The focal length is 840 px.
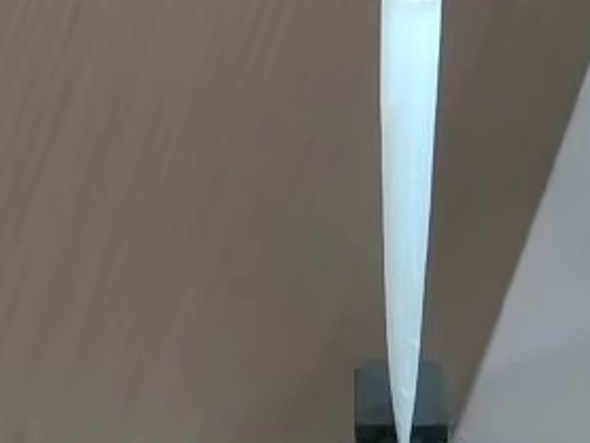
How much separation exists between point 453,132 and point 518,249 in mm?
216

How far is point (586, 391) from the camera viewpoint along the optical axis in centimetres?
77.0

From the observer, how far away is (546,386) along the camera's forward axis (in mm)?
797

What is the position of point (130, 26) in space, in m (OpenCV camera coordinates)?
(-0.078, -0.093, 0.403)

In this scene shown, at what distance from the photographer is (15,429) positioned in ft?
1.436

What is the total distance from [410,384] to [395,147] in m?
0.046

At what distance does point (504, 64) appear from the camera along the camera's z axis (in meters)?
0.678

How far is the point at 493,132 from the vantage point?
70.4cm

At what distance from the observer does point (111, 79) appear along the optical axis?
406 millimetres

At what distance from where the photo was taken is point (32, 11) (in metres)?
0.365

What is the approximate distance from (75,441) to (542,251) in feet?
1.667

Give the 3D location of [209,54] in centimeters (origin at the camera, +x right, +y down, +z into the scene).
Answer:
(-4.5, -8.9, 44.5)

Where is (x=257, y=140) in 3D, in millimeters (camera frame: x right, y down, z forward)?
(-21, -48, 495)

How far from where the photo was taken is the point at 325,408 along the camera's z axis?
654 mm

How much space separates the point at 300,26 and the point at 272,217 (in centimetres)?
12.0

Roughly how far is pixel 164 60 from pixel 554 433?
55.7 cm

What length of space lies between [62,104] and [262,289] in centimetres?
20.2

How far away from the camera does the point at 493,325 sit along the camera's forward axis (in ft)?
2.748
